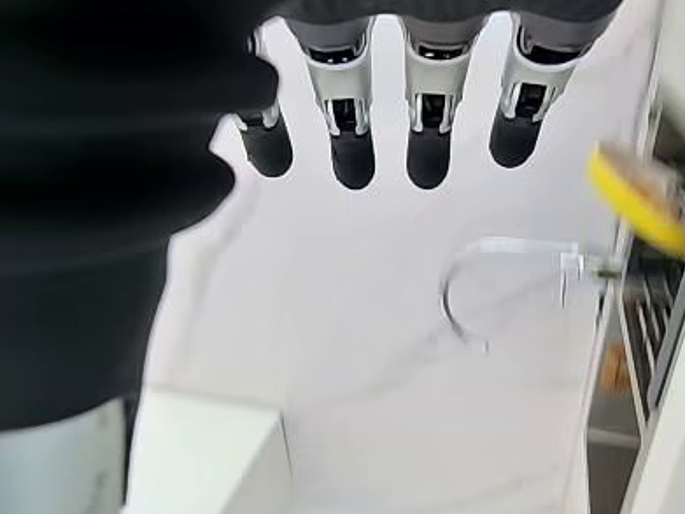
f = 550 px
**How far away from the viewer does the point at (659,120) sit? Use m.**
0.747 metres from the camera.

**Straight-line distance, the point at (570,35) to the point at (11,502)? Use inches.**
I'd say 4.5 inches.

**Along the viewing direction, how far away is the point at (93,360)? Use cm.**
6.5 centimetres, roughly.

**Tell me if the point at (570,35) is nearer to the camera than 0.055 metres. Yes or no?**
no

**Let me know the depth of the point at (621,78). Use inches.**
Around 33.8 inches.

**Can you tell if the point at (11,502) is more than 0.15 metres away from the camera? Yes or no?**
no

